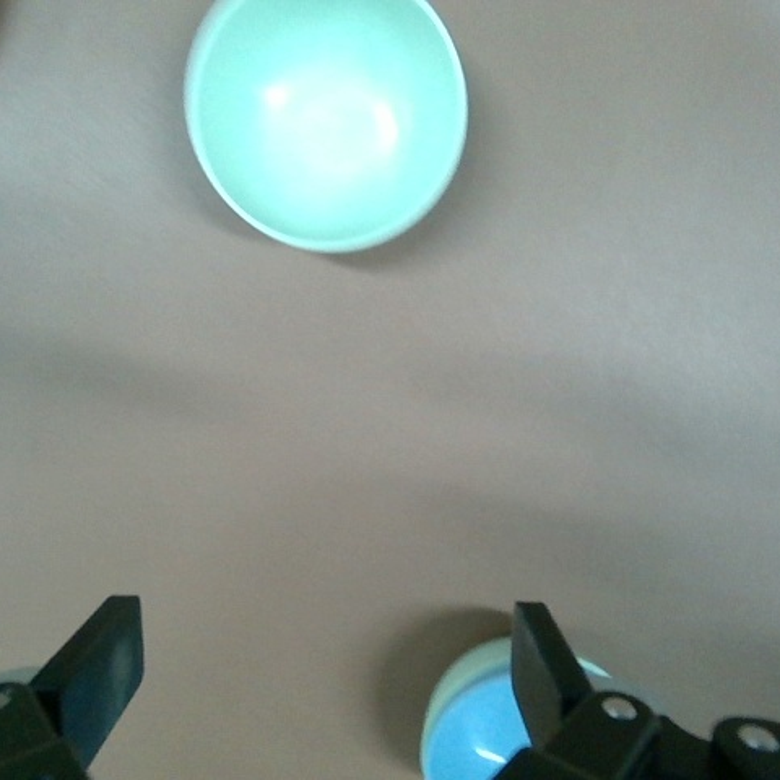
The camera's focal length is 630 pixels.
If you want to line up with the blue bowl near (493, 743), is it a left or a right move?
right
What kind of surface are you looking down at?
A plain, smooth greyish-beige surface
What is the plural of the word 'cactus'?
Cacti or cactuses
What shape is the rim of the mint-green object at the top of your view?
Round
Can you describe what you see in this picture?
A mint-green bowl sits at the top of a plain greyish surface, and a blue and pale green round container is partly hidden behind one of my black gripper fingers at the bottom.
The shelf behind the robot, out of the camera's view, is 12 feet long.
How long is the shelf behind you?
12 feet
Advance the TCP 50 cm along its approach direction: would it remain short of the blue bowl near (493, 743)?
no
